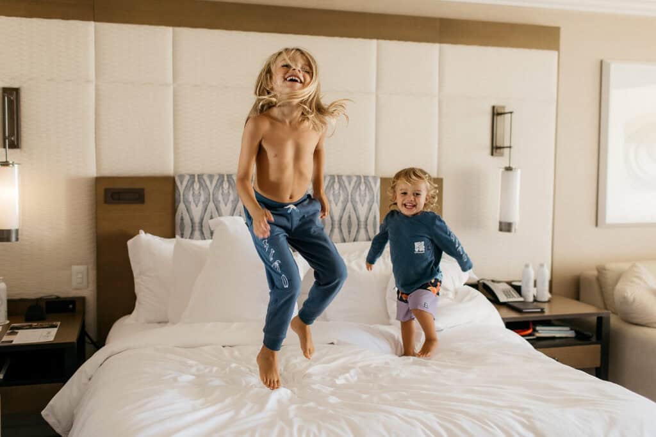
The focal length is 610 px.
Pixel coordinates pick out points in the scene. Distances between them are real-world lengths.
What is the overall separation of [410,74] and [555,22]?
40.3 inches

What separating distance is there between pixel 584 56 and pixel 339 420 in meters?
3.18

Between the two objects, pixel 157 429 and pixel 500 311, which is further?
pixel 500 311

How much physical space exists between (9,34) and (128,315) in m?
1.54

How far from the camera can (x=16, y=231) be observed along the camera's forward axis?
292 centimetres

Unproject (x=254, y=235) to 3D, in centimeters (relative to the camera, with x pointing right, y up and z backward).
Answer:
(-24, -5, -196)

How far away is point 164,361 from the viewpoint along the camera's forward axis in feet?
7.27

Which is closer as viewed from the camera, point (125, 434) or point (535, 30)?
point (125, 434)

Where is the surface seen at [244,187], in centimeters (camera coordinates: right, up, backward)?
(-26, 10, -190)

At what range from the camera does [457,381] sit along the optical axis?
2078 millimetres

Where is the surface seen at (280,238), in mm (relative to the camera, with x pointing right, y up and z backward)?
(-150, -63, -1934)

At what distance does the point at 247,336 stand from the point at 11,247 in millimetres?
1455

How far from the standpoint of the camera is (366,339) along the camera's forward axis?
8.45 feet

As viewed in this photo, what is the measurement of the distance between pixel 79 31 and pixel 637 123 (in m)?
3.45

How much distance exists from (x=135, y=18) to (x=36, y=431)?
210 centimetres

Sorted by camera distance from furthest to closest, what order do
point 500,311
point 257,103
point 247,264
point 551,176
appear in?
point 551,176 → point 500,311 → point 247,264 → point 257,103

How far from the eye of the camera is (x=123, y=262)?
320 cm

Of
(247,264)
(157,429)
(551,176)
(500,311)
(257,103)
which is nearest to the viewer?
(157,429)

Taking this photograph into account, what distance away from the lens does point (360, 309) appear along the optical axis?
295cm

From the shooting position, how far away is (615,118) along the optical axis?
3.96 meters

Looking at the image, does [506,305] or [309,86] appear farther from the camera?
[506,305]

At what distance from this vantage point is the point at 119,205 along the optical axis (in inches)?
125

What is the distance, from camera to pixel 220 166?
10.9ft
